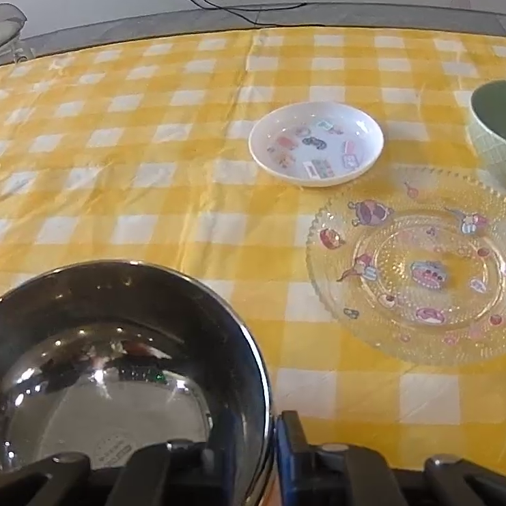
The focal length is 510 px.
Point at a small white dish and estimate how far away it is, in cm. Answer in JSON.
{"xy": [308, 144], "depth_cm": 38.0}
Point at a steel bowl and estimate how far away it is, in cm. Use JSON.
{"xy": [103, 360], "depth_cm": 18.8}
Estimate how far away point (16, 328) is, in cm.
17.9
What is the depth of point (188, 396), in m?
0.176
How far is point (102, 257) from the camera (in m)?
0.338
